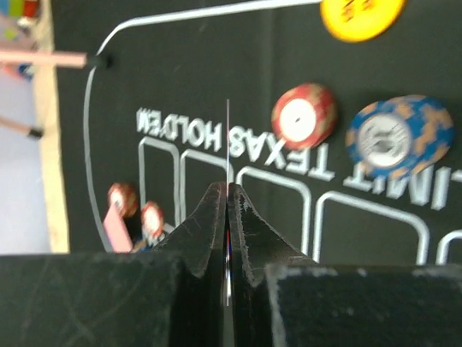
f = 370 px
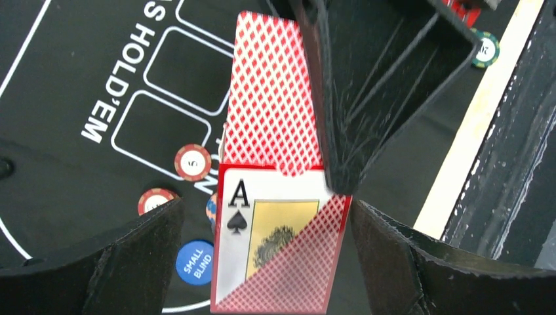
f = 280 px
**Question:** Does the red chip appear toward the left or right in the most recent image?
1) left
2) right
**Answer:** 1

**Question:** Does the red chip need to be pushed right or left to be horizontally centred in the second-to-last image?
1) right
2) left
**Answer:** 2

